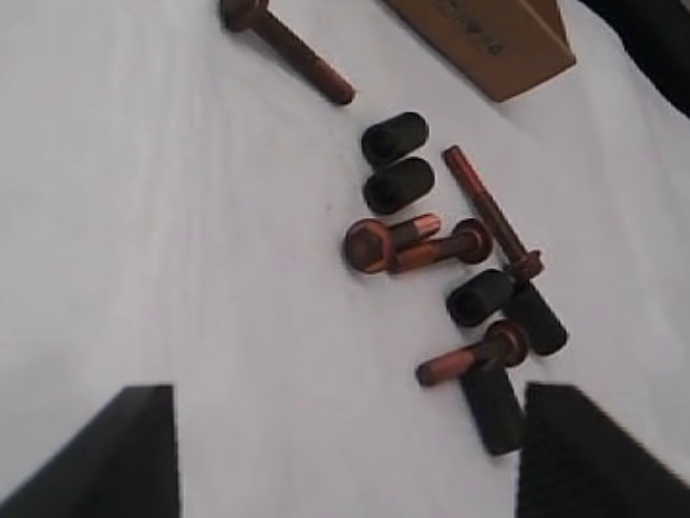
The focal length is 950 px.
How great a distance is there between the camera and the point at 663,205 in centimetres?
71.5

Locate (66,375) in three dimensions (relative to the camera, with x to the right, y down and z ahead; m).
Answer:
(-0.068, 0.028, 0.236)

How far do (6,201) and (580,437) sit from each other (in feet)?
0.594

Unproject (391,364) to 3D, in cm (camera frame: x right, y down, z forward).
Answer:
(1.7, 3.8, 35.2)

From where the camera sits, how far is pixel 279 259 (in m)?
0.321

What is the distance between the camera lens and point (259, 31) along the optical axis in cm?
34.9

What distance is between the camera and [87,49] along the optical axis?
0.935 feet

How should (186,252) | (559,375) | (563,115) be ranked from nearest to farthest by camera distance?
(186,252)
(559,375)
(563,115)

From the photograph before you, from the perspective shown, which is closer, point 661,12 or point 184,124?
point 184,124

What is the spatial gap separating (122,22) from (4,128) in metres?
0.070

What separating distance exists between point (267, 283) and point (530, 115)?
1.007ft

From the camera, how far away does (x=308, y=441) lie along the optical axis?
29.9 cm

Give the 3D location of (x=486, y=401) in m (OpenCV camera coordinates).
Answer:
(0.056, 0.056, 0.383)

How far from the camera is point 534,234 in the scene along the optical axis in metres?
0.503

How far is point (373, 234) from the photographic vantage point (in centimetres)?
34.7

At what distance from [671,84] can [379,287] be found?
640 millimetres

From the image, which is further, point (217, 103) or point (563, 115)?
point (563, 115)

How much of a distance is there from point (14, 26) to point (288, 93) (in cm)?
12.2

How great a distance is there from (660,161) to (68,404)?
618 millimetres

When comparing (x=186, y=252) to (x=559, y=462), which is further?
(x=186, y=252)

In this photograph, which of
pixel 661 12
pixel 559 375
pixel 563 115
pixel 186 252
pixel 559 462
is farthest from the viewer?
pixel 661 12

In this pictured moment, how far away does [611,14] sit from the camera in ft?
2.680

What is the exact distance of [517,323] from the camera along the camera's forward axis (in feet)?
1.391
